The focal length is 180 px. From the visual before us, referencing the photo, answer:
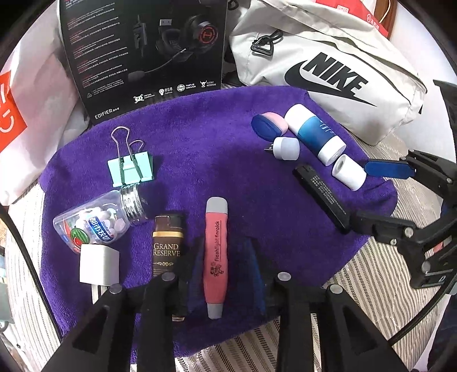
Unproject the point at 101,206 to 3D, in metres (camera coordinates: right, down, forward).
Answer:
(-0.087, 0.006, 0.099)

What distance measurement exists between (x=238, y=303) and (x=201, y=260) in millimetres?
46

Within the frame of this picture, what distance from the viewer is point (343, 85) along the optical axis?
0.168 meters

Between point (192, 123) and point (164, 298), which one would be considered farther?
point (192, 123)

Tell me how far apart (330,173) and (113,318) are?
21.8 cm

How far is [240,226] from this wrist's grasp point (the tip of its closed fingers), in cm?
1.9

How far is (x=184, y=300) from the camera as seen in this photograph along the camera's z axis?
6.6 centimetres

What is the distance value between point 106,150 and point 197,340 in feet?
0.639

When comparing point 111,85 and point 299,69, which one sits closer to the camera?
point 111,85

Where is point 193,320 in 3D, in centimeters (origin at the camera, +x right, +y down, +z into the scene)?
(-2.2, 8.5, 10.0)

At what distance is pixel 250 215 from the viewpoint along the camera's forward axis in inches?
5.61

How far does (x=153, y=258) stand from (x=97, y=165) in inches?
4.69

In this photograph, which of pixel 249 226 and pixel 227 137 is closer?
pixel 249 226

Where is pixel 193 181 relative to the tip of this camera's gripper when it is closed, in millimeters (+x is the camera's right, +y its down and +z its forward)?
(-29, -49, 23)

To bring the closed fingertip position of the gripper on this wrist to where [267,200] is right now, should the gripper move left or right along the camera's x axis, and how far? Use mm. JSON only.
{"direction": "right", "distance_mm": 36}

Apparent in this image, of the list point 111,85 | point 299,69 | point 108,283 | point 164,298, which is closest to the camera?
point 164,298

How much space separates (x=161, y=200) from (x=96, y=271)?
80 millimetres

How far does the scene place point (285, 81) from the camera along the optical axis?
8.09 inches

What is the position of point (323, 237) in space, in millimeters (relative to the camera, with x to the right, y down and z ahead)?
(86, 34, 136)

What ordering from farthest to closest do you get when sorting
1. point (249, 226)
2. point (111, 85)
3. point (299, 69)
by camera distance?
point (299, 69) > point (111, 85) > point (249, 226)

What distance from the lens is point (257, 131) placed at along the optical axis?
186 mm

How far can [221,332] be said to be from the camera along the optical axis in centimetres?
9.5

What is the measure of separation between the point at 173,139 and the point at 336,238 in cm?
19.0

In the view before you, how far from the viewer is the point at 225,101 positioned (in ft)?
0.607

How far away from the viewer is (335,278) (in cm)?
12.2

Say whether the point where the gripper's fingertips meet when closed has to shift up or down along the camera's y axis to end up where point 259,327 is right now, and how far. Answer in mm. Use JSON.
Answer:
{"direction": "down", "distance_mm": 62}

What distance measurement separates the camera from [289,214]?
0.475 feet
